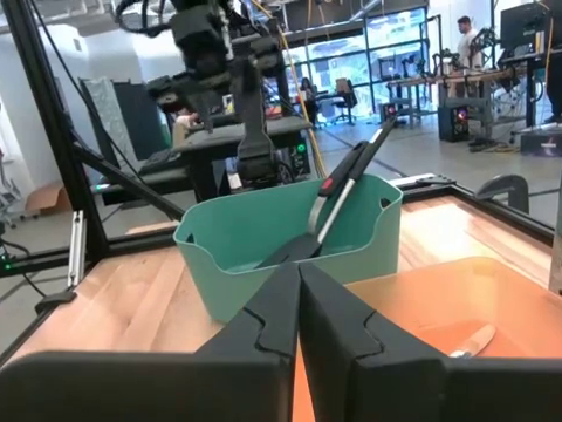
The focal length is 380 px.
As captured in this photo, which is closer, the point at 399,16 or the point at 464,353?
the point at 464,353

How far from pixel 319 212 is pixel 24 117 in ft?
17.715

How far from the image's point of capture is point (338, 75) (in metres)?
5.265

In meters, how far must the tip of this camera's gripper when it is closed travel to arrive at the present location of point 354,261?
0.331

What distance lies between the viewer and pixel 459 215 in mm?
679

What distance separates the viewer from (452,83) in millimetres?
4710

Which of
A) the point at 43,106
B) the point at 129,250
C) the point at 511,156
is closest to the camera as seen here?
the point at 43,106

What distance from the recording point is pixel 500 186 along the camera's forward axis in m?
0.677

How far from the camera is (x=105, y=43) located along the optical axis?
16.143ft

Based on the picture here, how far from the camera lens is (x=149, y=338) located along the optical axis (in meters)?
0.472

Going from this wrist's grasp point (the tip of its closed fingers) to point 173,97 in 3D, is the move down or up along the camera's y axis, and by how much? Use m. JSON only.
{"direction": "up", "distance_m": 0.166}

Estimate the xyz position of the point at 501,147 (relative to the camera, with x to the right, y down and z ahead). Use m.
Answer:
(2.376, -0.687, 4.162)

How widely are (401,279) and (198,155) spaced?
963 mm

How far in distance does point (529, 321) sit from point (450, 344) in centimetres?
7.2

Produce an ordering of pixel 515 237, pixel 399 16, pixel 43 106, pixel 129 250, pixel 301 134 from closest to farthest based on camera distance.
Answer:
pixel 515 237
pixel 43 106
pixel 129 250
pixel 301 134
pixel 399 16

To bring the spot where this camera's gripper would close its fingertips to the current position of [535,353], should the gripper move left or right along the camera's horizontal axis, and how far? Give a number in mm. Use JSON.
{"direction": "right", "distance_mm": 210}

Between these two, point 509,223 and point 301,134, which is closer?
point 509,223

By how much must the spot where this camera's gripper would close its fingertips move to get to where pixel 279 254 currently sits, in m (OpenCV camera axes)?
(-0.009, 0.040, 0.404)

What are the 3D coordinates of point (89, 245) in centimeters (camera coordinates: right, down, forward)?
(-39.3, 7.1, 76.0)

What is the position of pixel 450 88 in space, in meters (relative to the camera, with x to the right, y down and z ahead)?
(2.088, -1.512, 4.759)

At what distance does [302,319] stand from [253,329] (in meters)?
0.027

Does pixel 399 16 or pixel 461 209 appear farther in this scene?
pixel 399 16

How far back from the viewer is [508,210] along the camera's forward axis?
0.628m

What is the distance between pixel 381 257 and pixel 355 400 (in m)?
0.391

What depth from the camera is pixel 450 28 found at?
196.45 inches

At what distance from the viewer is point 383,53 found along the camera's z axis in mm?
5227

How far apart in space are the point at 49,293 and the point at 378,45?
539.8 centimetres
